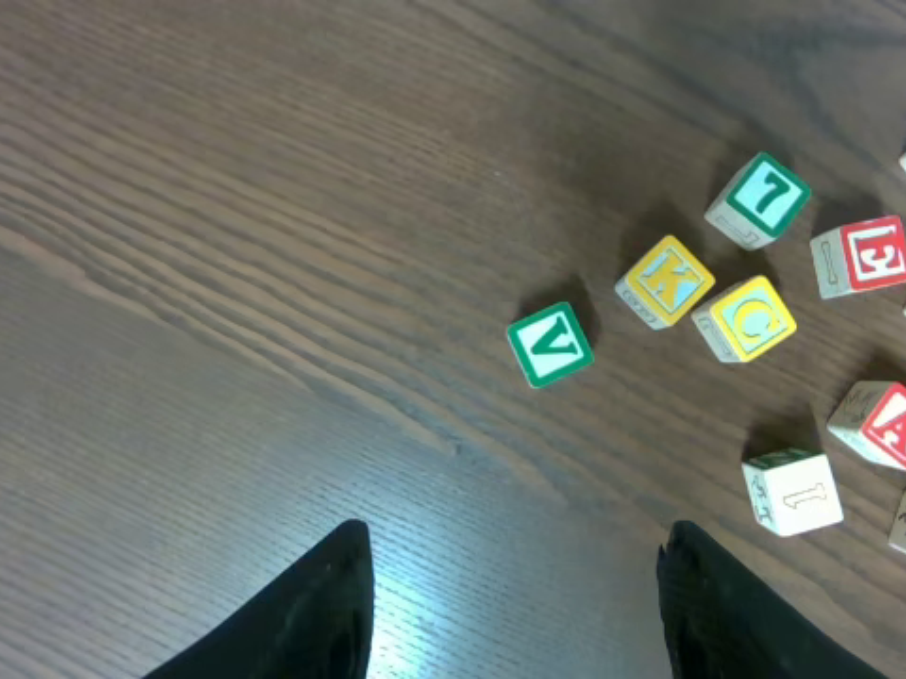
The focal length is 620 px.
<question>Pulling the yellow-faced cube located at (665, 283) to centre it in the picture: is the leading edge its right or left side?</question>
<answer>Left.</answer>
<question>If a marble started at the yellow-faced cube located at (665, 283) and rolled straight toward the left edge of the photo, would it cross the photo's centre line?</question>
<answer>Yes.</answer>
